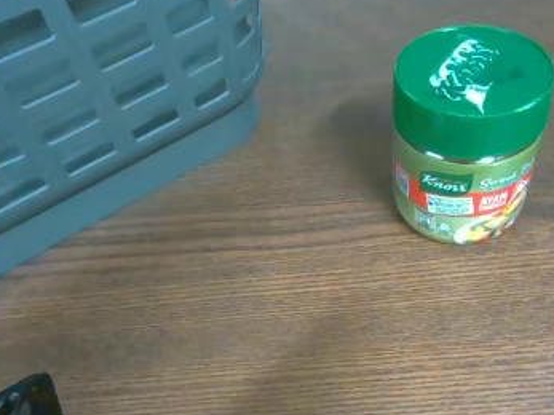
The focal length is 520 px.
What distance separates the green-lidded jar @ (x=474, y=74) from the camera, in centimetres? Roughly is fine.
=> Estimated at 22 cm.
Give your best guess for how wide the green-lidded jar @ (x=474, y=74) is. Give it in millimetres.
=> I'd put it at 60 mm.
